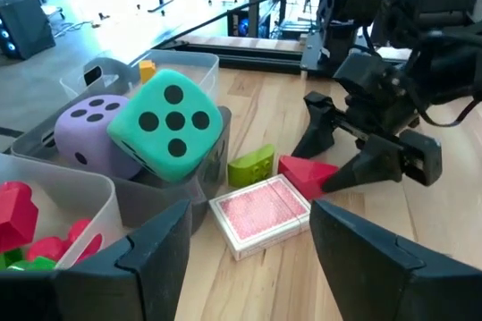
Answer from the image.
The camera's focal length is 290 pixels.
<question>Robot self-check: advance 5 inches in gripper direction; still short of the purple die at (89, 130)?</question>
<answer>yes</answer>
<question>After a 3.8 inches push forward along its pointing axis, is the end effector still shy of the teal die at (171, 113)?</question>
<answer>yes</answer>
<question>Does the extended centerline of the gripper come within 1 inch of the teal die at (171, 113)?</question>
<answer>no</answer>
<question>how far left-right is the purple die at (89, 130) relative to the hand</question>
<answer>5.9 inches left</answer>
